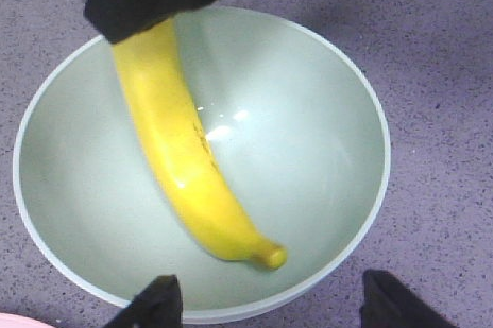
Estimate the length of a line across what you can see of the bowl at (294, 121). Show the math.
True size ≈ 18.9 cm
Edge pixels: (22, 219), (383, 118)
Size in the image = √((383 − 22)² + (219 − 118)²) = 375 px
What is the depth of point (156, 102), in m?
0.300
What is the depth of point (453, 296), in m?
0.336
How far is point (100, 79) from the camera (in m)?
0.314
